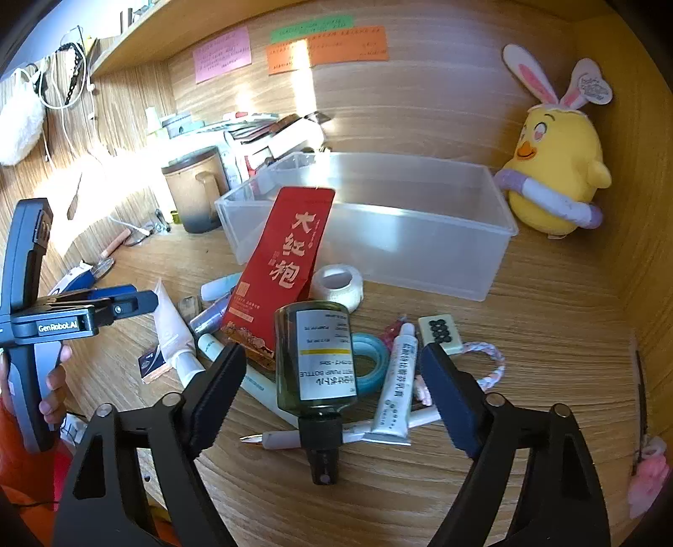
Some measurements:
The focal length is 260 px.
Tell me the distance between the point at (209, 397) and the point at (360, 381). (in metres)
0.097 metres
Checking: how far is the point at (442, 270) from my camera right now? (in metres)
0.193 metres
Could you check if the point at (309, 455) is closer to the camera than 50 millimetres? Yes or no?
no
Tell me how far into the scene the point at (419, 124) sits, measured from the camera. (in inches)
13.5 inches
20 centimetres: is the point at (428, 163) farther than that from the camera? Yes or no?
yes
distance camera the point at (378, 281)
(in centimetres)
22.8 centimetres
